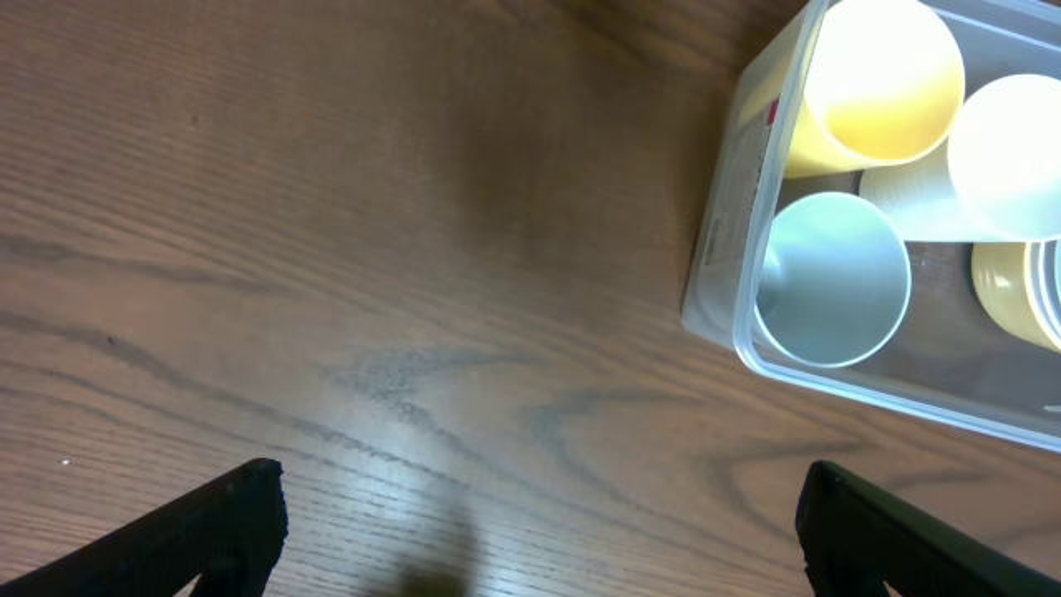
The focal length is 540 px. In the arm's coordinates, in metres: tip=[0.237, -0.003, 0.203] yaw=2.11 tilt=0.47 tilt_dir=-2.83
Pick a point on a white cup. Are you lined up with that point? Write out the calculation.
White cup: pixel (834, 287)
Going straight down, the gripper lands at: (489, 357)
Error right in the picture ≈ 0.174 m
Error up in the picture ≈ 0.042 m
Picture right, in the arm's axes = (cos(yaw), sin(yaw)) = (cos(2.11), sin(2.11)) = (-0.513, 0.858)
Picture up, in the arm's axes = (-sin(yaw), cos(yaw)) = (-0.858, -0.513)
Move = error right × picture right + error up × picture up = 0.174 × (-0.513, 0.858) + 0.042 × (-0.858, -0.513) = (-0.125, 0.128) m
Goal = tip + move = (0.237, -0.003) + (-0.125, 0.128) = (0.112, 0.125) m
Length of the move = √((-0.125)² + 0.128²) = 0.179 m
Lined up (within 0.02 m)? 0.179 ≥ 0.02, so no
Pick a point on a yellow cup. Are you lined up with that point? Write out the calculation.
Yellow cup: pixel (886, 77)
Going straight down, the gripper lands at: (489, 357)
Error right in the picture ≈ 0.185 m
Error up in the picture ≈ 0.142 m
Picture right, in the arm's axes = (cos(yaw), sin(yaw)) = (cos(2.11), sin(2.11)) = (-0.513, 0.858)
Picture up, in the arm's axes = (-sin(yaw), cos(yaw)) = (-0.858, -0.513)
Move = error right × picture right + error up × picture up = 0.185 × (-0.513, 0.858) + 0.142 × (-0.858, -0.513) = (-0.217, 0.086) m
Goal = tip + move = (0.237, -0.003) + (-0.217, 0.086) = (0.020, 0.083) m
Length of the move = √((-0.217)² + 0.086²) = 0.233 m
Lined up (within 0.02 m)? 0.233 ≥ 0.02, so no
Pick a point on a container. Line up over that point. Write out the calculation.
Container: pixel (955, 373)
Going straight down, the gripper lands at: (489, 357)
Error right in the picture ≈ 0.292 m
Error up in the picture ≈ -0.010 m
Picture right, in the arm's axes = (cos(yaw), sin(yaw)) = (cos(2.11), sin(2.11)) = (-0.513, 0.858)
Picture up, in the arm's axes = (-sin(yaw), cos(yaw)) = (-0.858, -0.513)
Move = error right × picture right + error up × picture up = 0.292 × (-0.513, 0.858) + (-0.010) × (-0.858, -0.513) = (-0.141, 0.256) m
Goal = tip + move = (0.237, -0.003) + (-0.141, 0.256) = (0.096, 0.253) m
Length of the move = √((-0.141)² + 0.256²) = 0.292 m
Already lined up (within 0.02 m)? 0.292 ≥ 0.02, so no
